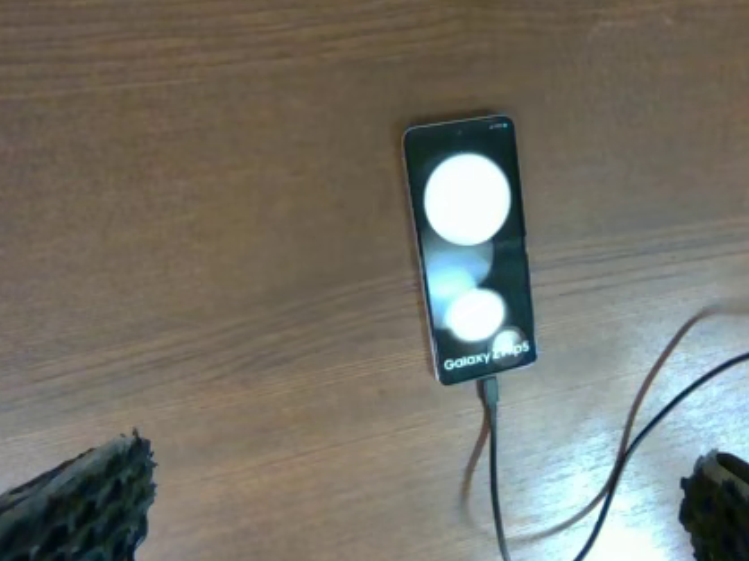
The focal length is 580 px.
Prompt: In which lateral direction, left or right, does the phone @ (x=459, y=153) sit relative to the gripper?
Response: right

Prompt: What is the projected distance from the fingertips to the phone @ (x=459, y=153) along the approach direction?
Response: 278 millimetres

